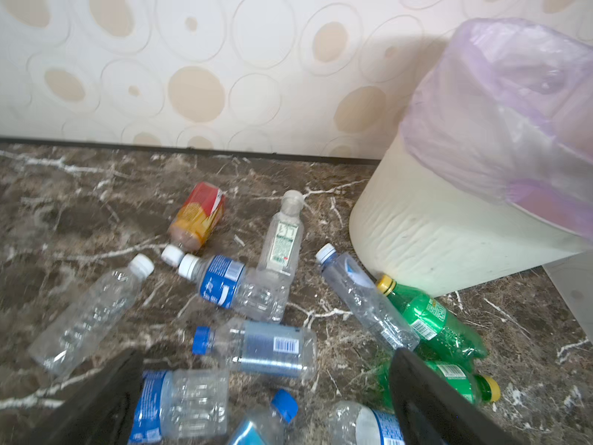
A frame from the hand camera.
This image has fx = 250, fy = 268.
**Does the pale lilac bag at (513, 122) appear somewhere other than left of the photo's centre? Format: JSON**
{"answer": "yes"}

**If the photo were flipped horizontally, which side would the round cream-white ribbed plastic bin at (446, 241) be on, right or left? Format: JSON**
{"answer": "left"}

